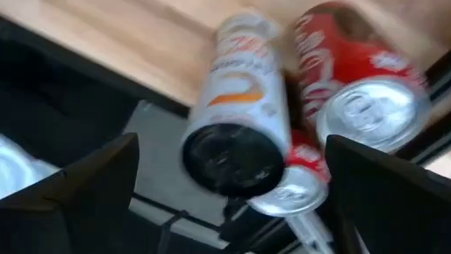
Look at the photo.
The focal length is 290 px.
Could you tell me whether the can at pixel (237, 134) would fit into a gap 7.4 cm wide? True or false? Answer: true
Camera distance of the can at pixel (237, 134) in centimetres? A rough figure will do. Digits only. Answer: 14
